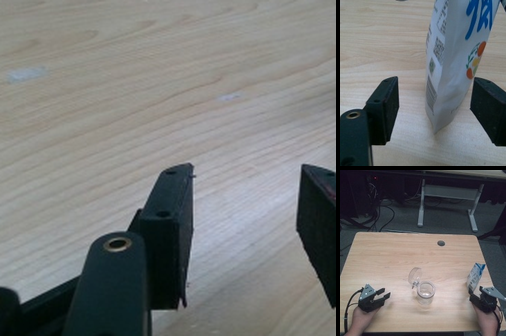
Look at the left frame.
Between the spot at x=138, y=245 and the spot at x=133, y=111, how much farther out is the latter? [inches]
~5 inches
Any idea how far the spot at x=186, y=101 is from the spot at x=138, y=245? [inches]
~6 inches
Of the spot at x=162, y=261 and the spot at x=256, y=9, which is a longer way from the camera?
The spot at x=256, y=9
